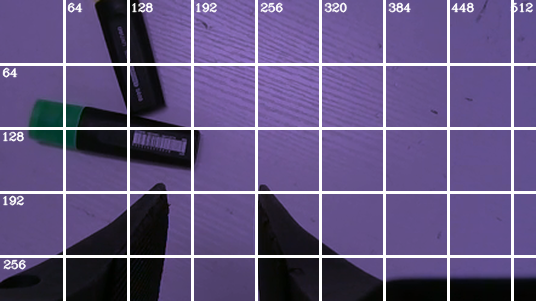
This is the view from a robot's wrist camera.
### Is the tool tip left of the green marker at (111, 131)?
No

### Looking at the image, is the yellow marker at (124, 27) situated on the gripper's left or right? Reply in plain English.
For alignment with the yellow marker at (124, 27), the direction of travel is left.

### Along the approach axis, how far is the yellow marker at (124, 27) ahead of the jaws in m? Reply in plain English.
Projected onto the approach axis, the distance from the fingertips to the yellow marker at (124, 27) comes to 0.157 m.

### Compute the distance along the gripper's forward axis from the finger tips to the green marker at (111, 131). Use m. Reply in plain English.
Measured along the approach axis, the fingertips are short of the green marker at (111, 131) by 0.106 m.

